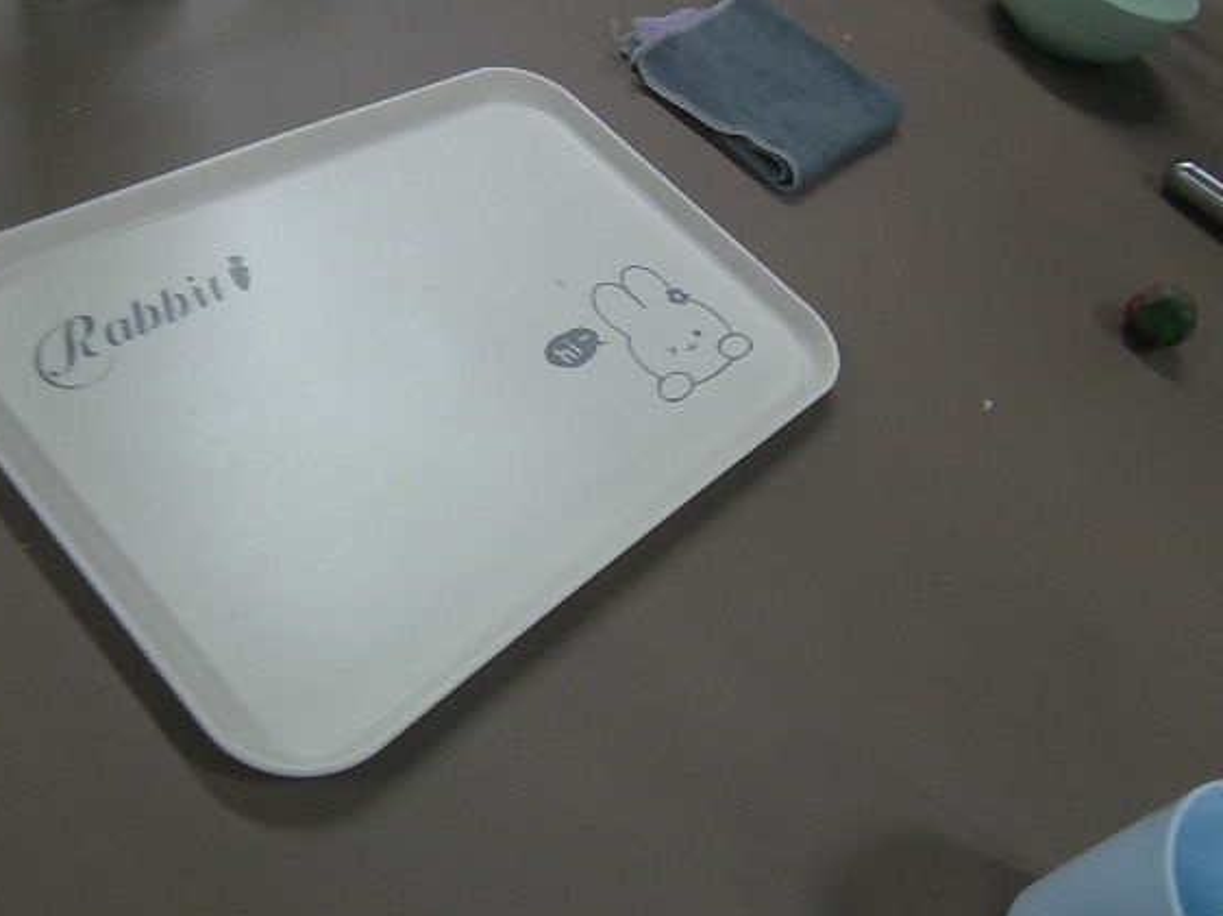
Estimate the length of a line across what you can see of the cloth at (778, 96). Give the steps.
Actual size ≈ 12.8 cm
Edge pixels: (668, 15), (855, 154)
Size in the image = √((855 − 668)² + (154 − 15)²) = 233 px
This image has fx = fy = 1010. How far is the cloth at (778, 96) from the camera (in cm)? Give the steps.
Distance = focal length × actual size / size in the image = 1010 × 12.8 / 233 = 55.5 cm
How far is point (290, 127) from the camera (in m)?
0.436
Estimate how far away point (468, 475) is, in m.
0.361
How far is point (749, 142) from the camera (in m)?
0.507
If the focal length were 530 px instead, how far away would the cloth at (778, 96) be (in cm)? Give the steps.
Distance = focal length × actual size / size in the image = 530 × 12.8 / 233 = 29.1 cm
